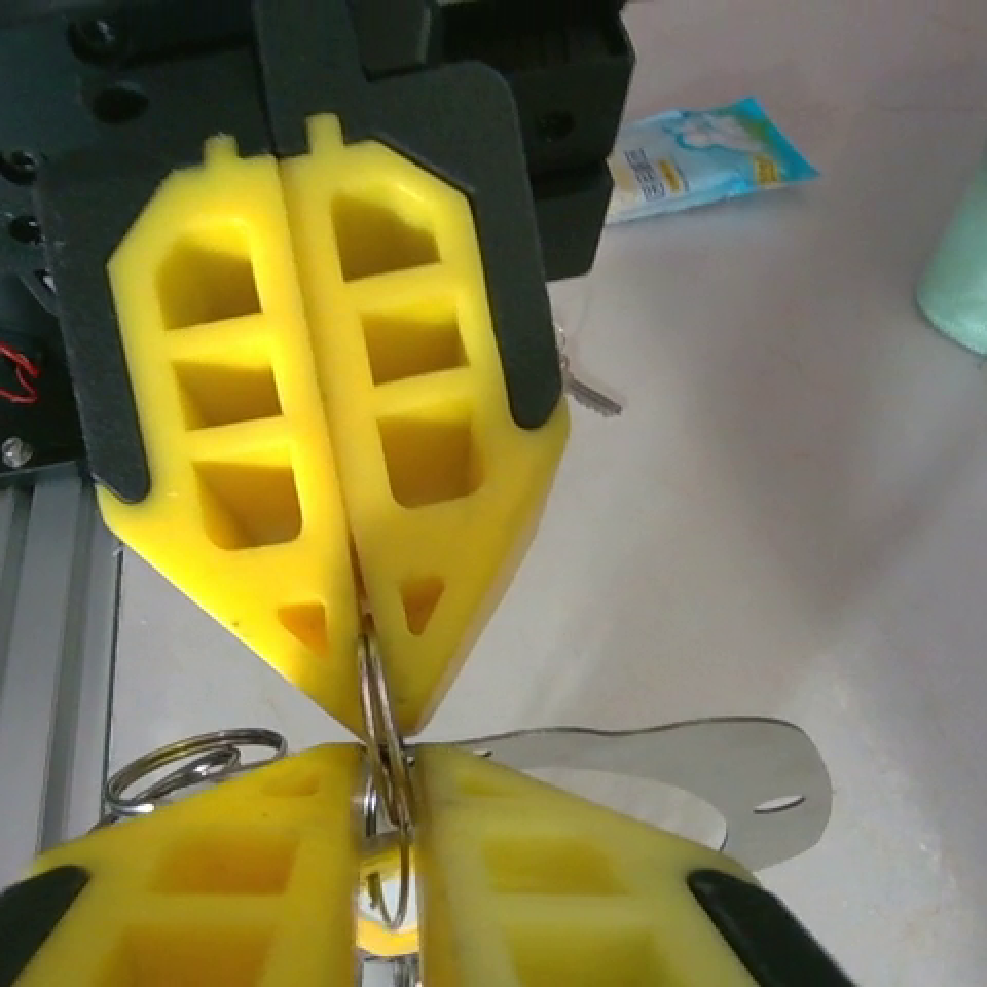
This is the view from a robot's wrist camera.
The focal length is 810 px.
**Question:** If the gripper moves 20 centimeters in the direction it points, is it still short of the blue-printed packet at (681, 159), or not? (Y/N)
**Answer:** Y

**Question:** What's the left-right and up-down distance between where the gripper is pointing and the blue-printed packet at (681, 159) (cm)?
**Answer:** Right 15.5 centimeters / up 3.9 centimeters

